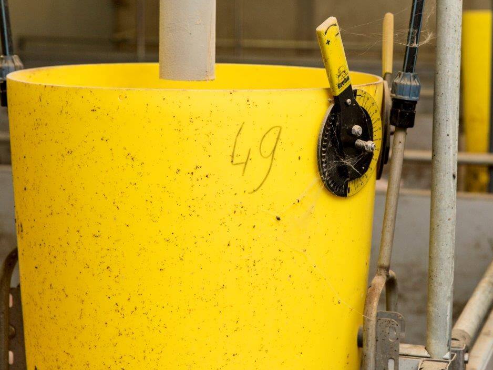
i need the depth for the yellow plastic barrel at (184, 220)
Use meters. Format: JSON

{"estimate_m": 1.71}

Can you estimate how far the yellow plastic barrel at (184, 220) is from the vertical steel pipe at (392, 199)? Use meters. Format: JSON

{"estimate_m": 0.35}

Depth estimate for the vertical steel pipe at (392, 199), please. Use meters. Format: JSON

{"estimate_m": 1.90}

